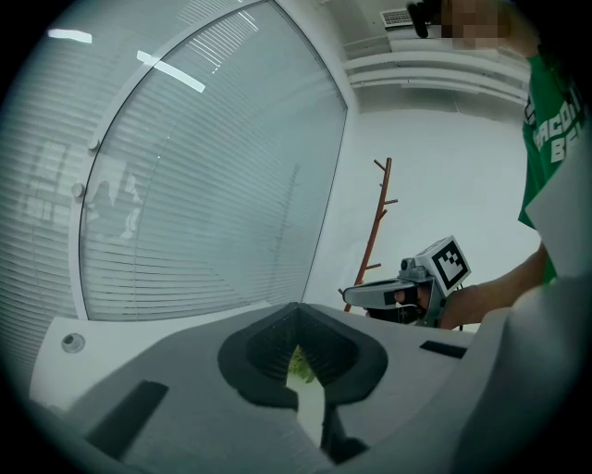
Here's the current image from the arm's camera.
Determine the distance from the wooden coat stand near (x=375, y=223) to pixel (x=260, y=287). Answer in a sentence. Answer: The distance from the wooden coat stand near (x=375, y=223) to pixel (x=260, y=287) is 72.4 cm.
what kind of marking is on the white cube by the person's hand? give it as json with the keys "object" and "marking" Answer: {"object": "white cube", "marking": "black and white square marker"}
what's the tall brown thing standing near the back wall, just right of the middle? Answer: a wooden coat stand
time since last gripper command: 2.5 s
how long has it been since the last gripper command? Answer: 2.5 s
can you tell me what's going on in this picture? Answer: a fisheye view from a gripper shows a white room with a big glass panel and blinds, and a person on the right holding a handheld device.
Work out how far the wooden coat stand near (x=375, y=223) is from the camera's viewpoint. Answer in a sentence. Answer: From the lens, the wooden coat stand near (x=375, y=223) is about 76.1 cm away.
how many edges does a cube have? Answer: 12 edges
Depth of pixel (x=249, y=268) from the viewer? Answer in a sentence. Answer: The distance from the camera to pixel (x=249, y=268) comes out to 56.5 cm.
